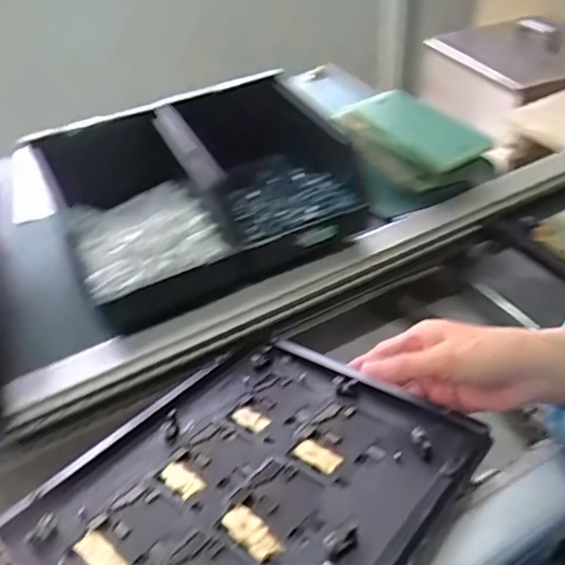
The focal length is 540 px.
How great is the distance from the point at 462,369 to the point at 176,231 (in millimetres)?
316

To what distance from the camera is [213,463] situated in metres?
0.39

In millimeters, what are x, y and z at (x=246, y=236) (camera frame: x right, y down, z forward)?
(-38, -48, 564)

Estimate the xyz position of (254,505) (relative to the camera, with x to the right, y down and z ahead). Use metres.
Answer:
(-0.019, 0.149, 0.359)

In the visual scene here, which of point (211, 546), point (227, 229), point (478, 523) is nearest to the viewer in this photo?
point (211, 546)

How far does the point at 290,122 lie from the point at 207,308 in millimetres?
283

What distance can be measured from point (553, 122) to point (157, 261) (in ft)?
2.65

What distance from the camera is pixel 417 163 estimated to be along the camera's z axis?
65.2 cm

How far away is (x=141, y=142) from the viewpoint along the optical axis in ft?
2.08

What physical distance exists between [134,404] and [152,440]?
11.0 cm

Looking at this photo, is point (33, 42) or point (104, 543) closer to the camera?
point (104, 543)

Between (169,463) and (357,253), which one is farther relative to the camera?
(357,253)

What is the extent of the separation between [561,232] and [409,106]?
0.24m

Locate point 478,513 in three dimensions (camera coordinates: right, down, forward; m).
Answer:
(0.137, 0.161, 0.375)

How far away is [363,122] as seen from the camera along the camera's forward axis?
2.228ft

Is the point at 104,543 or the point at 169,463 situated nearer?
the point at 104,543

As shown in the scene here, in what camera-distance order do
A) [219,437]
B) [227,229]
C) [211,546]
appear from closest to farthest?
[211,546] → [219,437] → [227,229]

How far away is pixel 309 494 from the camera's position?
358 mm

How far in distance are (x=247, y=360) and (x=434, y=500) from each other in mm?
206

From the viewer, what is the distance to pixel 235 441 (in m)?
0.41

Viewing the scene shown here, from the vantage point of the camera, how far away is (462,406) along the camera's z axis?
0.41 m

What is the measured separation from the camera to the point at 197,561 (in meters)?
0.33

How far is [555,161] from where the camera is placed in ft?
2.22
